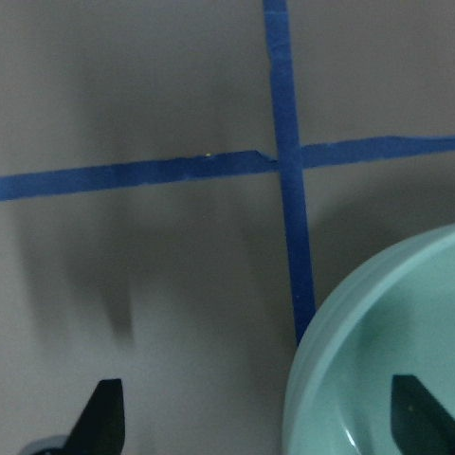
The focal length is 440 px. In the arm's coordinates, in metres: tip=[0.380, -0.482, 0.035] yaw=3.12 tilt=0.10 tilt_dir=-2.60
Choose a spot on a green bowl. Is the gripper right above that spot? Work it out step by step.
Green bowl: pixel (429, 310)
Where the gripper would land: (243, 356)
Error right in the picture ≈ 0.077 m
Error up in the picture ≈ 0.022 m
Picture right, in the arm's axes = (cos(yaw), sin(yaw)) = (cos(3.12), sin(3.12)) = (-1.000, 0.022)
Picture up, in the arm's axes = (-sin(yaw), cos(yaw)) = (-0.022, -1.000)
Move = error right × picture right + error up × picture up = 0.077 × (-1.000, 0.022) + 0.022 × (-0.022, -1.000) = (-0.077, -0.020) m
Target = tip + move = (0.380, -0.482) + (-0.077, -0.020) = (0.303, -0.502) m
Length of the move = √((-0.077)² + (-0.020)²) = 0.080 m
Lined up (within 0.02 m)? 0.080 ≥ 0.02, so no
